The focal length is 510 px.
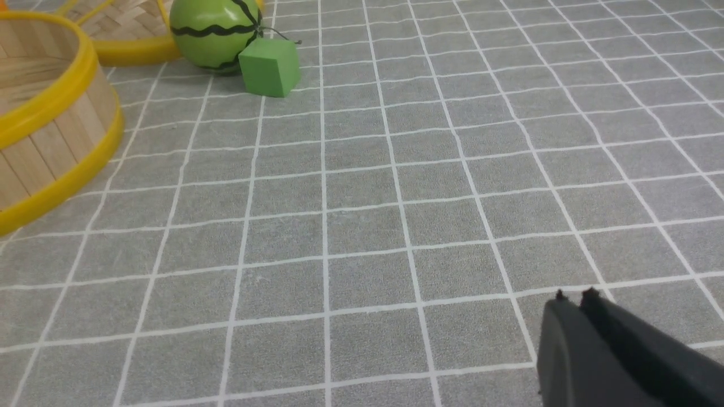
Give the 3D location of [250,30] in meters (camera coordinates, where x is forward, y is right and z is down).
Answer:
(0.421, -0.100, -0.150)

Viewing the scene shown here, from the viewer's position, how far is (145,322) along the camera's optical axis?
0.268 meters

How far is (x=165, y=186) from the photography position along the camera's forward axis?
0.348 m

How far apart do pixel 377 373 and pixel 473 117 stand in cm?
22.1

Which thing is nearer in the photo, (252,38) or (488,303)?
(488,303)

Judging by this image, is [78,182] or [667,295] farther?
[78,182]

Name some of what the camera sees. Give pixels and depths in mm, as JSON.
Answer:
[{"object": "steamer", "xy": [51, 113], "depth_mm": 320}]

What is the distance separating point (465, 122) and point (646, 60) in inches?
7.02

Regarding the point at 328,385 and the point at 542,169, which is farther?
the point at 542,169

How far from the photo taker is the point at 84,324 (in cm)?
26.9

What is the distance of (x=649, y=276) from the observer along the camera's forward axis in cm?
27.1

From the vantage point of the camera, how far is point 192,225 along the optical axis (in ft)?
1.048

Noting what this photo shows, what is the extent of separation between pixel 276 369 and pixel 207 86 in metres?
0.286

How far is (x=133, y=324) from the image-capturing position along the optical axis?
0.879 ft

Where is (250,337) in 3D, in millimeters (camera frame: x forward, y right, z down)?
(258, -61, 63)

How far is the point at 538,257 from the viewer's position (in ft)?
0.935

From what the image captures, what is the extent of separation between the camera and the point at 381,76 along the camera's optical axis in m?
0.441

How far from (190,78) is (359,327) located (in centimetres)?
30.6
